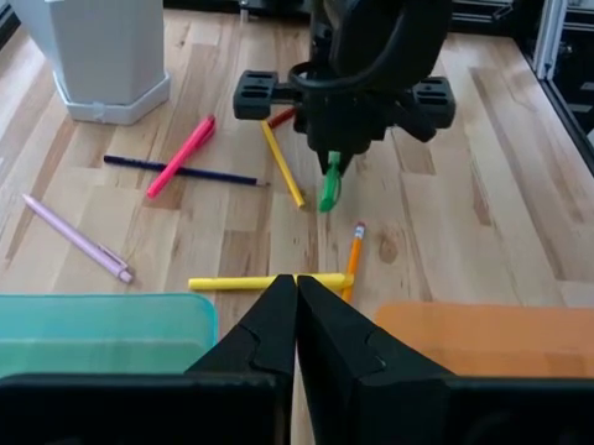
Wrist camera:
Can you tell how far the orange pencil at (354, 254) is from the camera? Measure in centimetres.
Roughly 37cm.
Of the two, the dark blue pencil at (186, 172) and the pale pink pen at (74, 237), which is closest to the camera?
It looks like the pale pink pen is nearer.
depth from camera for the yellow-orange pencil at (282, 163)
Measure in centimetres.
It's 42cm away.
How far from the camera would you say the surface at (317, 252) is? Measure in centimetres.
Somewhere near 37cm.
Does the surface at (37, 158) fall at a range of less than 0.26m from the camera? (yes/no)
no
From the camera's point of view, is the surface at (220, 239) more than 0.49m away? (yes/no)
no
